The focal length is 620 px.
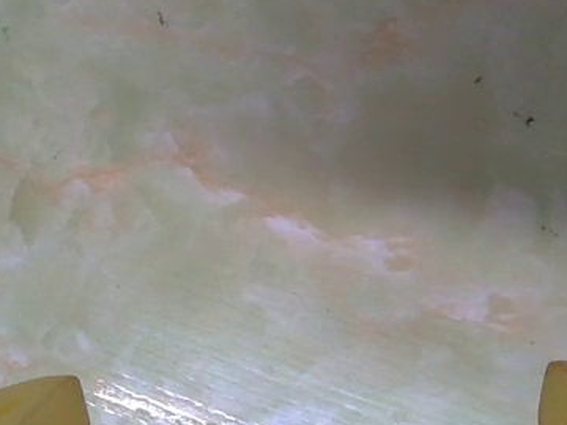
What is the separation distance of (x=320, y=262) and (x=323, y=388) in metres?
0.035

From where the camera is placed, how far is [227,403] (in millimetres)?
183

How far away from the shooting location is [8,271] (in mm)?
197

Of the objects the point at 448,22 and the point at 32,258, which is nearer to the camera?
the point at 448,22

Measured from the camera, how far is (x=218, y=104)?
6.91 inches

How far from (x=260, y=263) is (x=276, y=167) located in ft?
0.091

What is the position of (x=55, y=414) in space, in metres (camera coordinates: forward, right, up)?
(0.087, -0.031, -0.028)

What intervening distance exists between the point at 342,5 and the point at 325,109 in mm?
29

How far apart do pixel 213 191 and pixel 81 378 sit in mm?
72

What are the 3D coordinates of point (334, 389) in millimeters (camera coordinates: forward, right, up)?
(175, 14, -49)

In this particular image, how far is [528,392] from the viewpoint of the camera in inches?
6.40

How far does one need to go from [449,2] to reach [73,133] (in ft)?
0.383

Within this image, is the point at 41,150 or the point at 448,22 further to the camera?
the point at 41,150

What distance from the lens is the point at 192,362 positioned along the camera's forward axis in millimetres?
184

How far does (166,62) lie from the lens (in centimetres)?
17.8

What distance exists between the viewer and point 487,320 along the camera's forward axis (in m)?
0.163

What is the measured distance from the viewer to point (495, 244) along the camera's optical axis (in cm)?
16.1

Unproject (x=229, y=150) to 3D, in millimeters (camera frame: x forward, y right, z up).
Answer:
(176, -16, 18)

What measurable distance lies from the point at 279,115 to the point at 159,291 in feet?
0.207

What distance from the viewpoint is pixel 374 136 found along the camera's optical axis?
16.6 centimetres
